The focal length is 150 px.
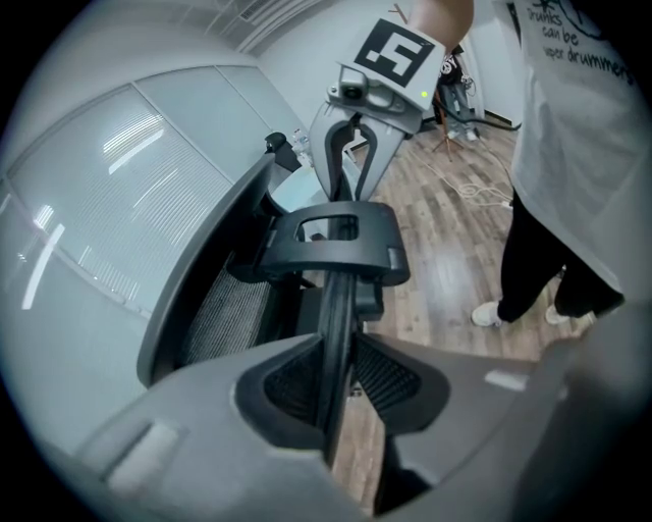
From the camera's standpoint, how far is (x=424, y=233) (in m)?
1.159

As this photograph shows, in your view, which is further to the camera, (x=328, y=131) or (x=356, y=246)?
(x=328, y=131)

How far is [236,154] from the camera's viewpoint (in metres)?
1.153

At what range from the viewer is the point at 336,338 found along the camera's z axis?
0.103 meters

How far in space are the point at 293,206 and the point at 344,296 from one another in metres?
0.796

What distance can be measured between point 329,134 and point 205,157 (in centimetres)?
141.5

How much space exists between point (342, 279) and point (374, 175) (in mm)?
121

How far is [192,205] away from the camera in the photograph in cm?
80.7

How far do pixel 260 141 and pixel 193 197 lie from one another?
45.17 inches

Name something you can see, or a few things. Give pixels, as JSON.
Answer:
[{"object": "mesh backrest", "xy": [219, 310]}]

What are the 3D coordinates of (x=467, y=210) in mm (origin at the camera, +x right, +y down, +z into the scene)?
(1173, -434, 1013)

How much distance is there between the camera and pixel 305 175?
105.7 cm

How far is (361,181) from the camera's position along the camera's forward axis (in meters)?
0.163

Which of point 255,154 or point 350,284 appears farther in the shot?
point 255,154

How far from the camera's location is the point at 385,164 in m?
0.145

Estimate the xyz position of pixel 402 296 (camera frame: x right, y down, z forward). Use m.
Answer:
(0.526, 0.250, 1.023)

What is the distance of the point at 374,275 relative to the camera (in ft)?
0.367
